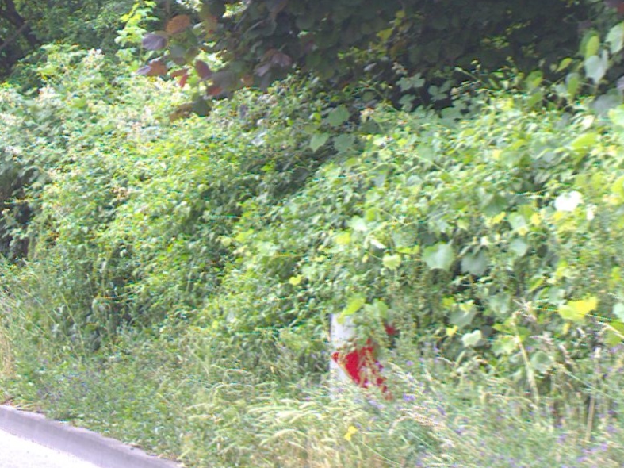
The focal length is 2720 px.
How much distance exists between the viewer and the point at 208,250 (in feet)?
60.3

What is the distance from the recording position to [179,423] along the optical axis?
660 inches

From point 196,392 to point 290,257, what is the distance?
1.40 m

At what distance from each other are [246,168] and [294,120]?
0.75 m

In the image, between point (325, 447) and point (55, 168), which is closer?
point (325, 447)

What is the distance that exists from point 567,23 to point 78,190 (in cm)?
661

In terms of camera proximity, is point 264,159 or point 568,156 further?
point 264,159

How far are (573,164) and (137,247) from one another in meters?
7.72

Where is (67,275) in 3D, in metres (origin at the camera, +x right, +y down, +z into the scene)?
(-1.90, 0.32, 21.07)

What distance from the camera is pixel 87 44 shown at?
2907 cm

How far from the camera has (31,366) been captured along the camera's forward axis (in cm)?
2069

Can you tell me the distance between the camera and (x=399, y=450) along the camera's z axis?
407 inches

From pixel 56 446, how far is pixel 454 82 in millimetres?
3752

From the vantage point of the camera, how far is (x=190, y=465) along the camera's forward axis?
15.7m

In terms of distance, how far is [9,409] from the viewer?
20.3 metres

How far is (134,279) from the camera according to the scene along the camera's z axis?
20492 mm

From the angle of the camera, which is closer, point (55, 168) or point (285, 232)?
point (285, 232)

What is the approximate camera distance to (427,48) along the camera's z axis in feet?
60.8

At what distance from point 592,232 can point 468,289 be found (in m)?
1.50

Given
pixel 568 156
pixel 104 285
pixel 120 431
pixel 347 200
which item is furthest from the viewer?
pixel 104 285

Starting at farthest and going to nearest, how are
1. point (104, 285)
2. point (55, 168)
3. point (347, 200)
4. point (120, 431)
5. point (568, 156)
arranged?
point (55, 168)
point (104, 285)
point (120, 431)
point (347, 200)
point (568, 156)

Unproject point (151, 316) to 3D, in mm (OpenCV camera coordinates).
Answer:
(-1276, 650, 21557)

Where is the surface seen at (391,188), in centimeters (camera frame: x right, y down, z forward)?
(44, -25, 1515)
